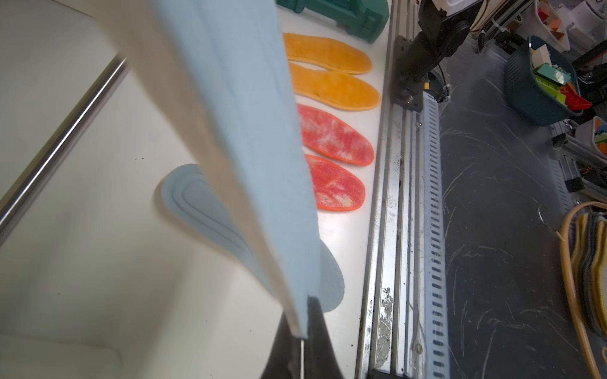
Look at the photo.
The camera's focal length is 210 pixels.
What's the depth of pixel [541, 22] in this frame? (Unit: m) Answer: 0.632m
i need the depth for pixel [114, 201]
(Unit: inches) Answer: 8.9in
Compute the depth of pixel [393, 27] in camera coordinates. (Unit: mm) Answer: 516mm
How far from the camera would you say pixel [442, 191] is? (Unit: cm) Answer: 37.5cm
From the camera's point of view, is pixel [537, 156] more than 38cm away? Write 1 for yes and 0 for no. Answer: 1
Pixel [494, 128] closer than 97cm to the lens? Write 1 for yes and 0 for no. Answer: 1
